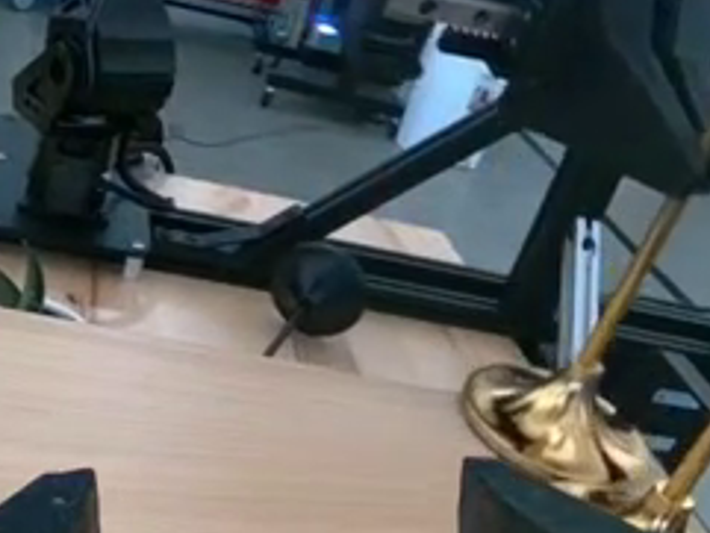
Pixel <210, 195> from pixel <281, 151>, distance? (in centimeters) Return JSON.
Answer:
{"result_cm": 267.1}
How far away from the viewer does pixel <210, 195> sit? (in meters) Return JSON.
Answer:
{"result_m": 0.817}
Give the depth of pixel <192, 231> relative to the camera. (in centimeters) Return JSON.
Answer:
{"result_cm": 71.4}
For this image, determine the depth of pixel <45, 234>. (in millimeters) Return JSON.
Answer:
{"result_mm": 640}
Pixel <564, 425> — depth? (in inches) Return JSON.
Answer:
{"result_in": 13.3}
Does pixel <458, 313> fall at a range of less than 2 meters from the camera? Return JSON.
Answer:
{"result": true}
